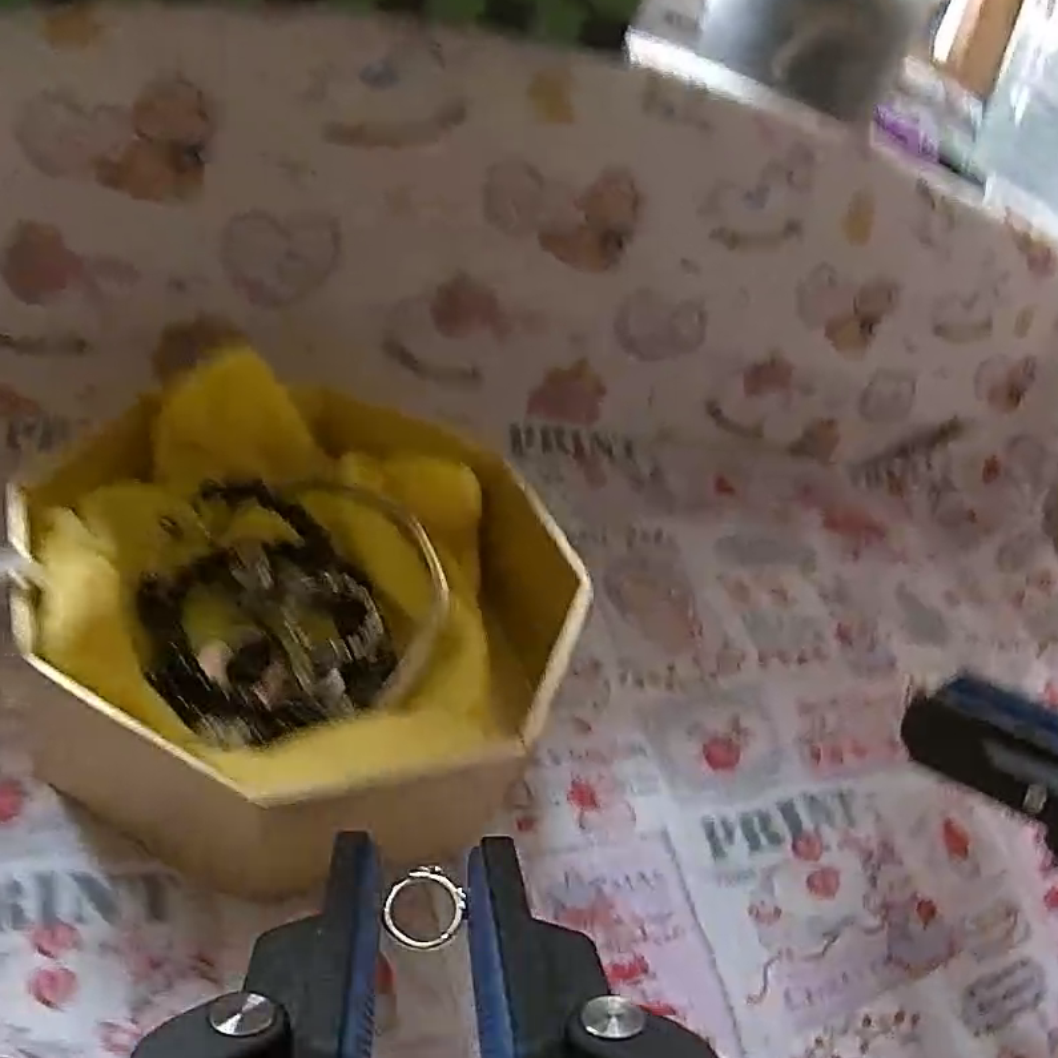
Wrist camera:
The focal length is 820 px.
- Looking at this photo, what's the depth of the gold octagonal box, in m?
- 0.196 metres.
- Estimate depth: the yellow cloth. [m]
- 0.192 metres.
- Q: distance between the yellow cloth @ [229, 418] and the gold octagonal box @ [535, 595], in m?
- 0.086 metres.
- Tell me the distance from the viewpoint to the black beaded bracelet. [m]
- 0.179 metres.
